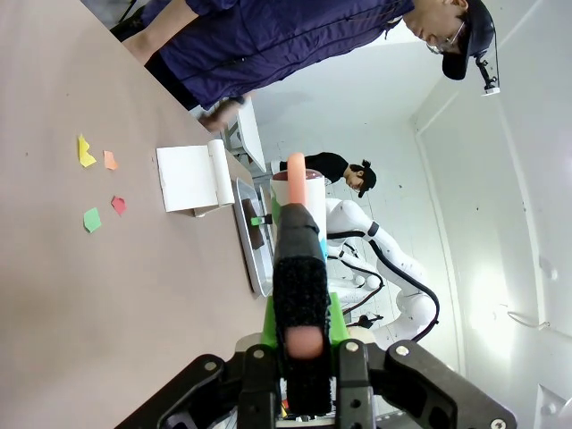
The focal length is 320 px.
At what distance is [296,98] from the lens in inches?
132.39

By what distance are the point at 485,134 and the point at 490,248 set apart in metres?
1.08

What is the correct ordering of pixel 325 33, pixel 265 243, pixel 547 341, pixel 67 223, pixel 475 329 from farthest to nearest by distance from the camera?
pixel 475 329 > pixel 547 341 > pixel 265 243 > pixel 325 33 > pixel 67 223

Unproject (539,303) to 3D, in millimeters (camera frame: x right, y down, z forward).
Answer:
(1907, 555, 1944)

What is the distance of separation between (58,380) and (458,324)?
4.34 metres

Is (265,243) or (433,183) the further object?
(433,183)

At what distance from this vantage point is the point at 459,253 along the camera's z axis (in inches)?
134.38

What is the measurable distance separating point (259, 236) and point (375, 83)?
2728 millimetres

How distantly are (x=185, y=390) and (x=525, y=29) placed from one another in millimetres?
2473

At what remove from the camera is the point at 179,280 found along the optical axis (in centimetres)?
45.8

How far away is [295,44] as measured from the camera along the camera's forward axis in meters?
0.68

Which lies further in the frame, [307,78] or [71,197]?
[307,78]

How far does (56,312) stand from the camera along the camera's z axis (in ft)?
0.67

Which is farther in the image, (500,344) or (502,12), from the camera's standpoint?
(500,344)

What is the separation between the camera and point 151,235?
402 millimetres

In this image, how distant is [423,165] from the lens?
4031mm

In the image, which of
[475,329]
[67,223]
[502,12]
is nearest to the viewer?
[67,223]

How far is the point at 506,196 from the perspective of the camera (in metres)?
2.26

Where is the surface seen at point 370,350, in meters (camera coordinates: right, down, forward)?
(0.027, 0.041, 0.103)

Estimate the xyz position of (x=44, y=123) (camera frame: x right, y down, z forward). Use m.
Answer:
(-0.223, -0.097, 0.218)

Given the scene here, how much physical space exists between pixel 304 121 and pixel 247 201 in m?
3.17

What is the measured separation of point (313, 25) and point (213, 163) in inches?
16.71

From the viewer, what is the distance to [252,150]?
5.159ft
